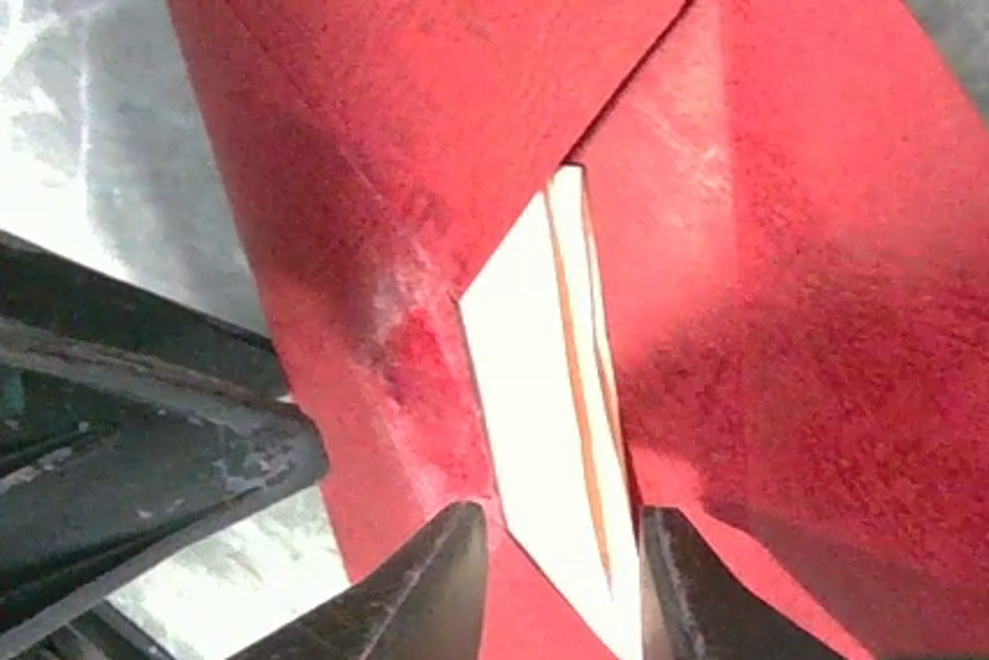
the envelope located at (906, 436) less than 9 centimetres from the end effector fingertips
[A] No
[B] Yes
B
